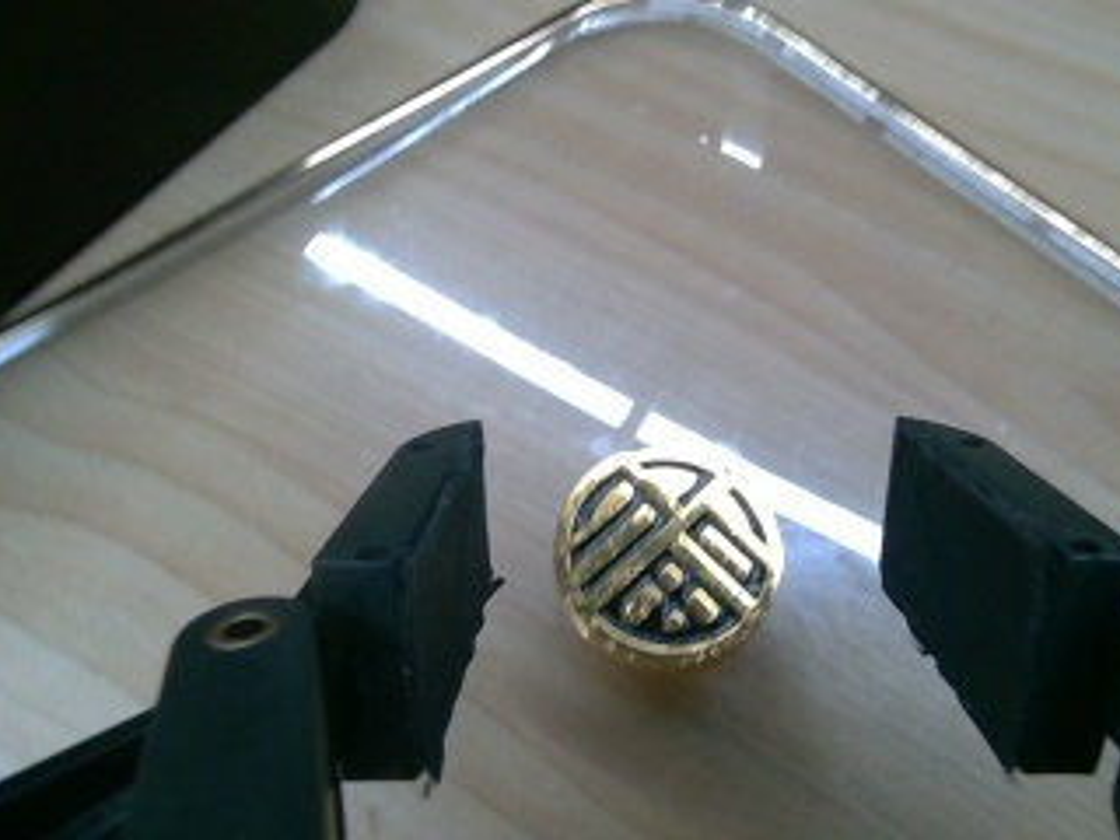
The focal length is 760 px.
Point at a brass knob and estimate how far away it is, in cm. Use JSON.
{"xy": [666, 533], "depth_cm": 12.9}
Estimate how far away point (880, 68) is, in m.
0.201
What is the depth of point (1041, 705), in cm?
7.2
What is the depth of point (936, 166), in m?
0.185
